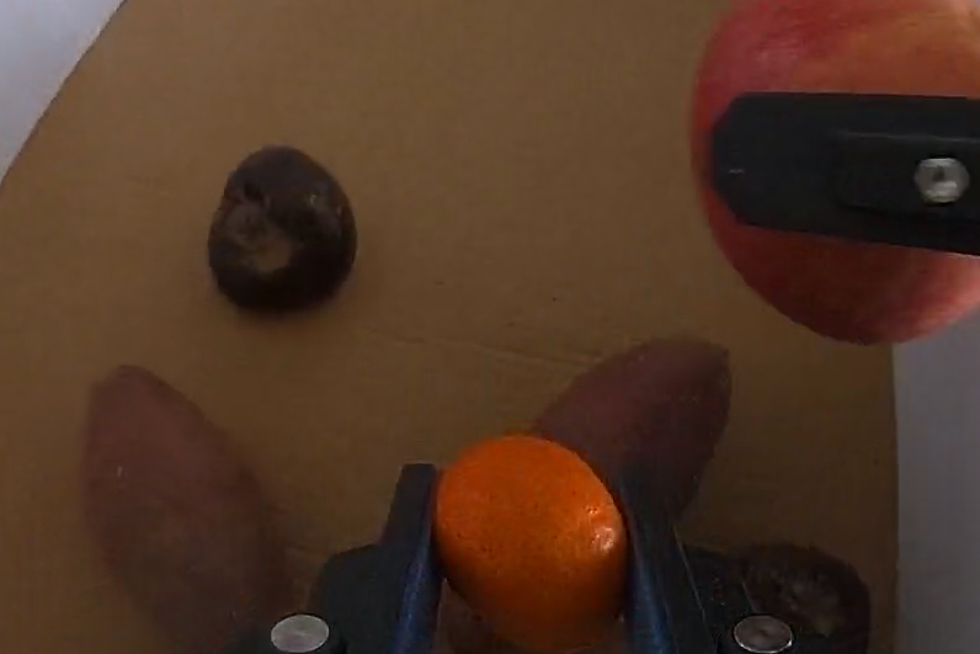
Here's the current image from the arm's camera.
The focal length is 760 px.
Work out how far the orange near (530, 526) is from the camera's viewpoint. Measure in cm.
That's 9.8 cm.
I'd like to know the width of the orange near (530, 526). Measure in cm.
I'd put it at 2.6 cm.
